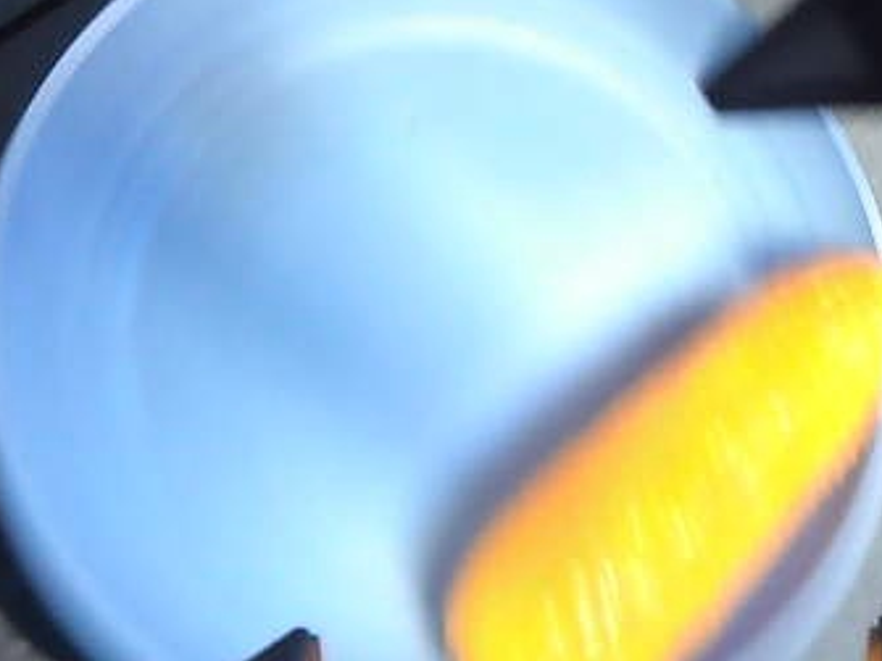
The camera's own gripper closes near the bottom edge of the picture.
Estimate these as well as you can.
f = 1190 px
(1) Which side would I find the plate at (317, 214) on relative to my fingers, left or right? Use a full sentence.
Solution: In this image, the plate at (317, 214) sits on the gripper's left.
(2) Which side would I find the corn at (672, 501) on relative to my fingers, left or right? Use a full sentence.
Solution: In this image, the corn at (672, 501) sits on the gripper's right.
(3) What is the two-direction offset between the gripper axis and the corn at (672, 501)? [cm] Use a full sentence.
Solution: The in-plane displacement from the gripper axis to the corn at (672, 501) amounts to 1.5 cm right and 5.0 cm down.
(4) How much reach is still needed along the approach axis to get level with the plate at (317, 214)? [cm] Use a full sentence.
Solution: The fingertips would come level with the plate at (317, 214) after a forward move of 18.7 cm.
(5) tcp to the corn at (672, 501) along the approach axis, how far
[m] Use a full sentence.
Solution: The axial distance from the jaws to the corn at (672, 501) is 0.135 m.
